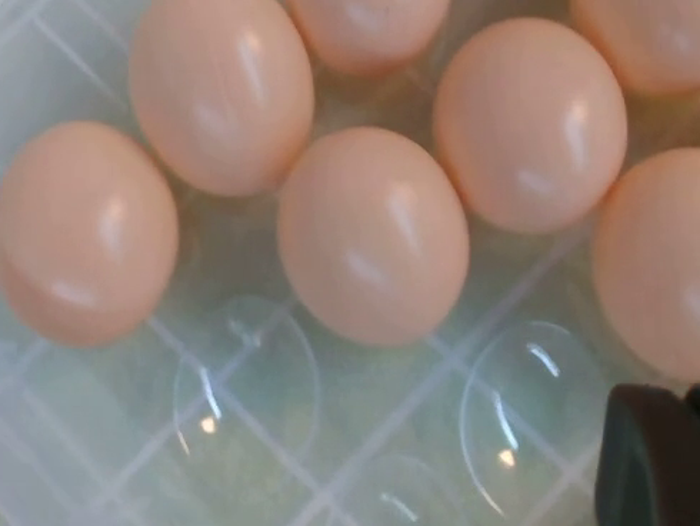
From the lens, the eggs at pixel <373, 233> is about 0.178 m away.
The spot at <122, 406> appears at a camera distance of 0.223 m.
Measured from the camera, the farther of the spot at <673, 340> and the spot at <6, 19> is the spot at <6, 19>.
The camera is separated from the spot at <379, 262> by 0.179 m.
The distance from the camera to the spot at <247, 87> is 0.185 m.
Taking depth into account, the spot at <122, 406> and the eggs at pixel <373, 233> are 0.089 m apart.
